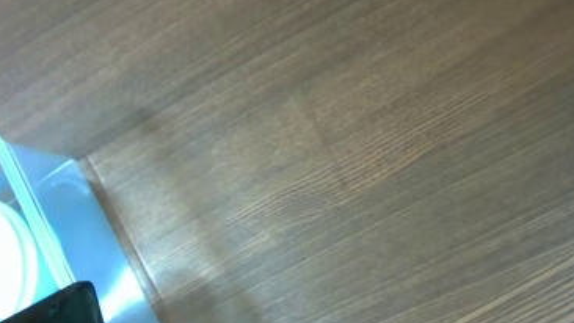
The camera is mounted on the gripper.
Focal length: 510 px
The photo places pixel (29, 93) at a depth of 509 millimeters.
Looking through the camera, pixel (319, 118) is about 424 millimeters away.
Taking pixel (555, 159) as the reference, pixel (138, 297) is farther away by 83 millimeters.
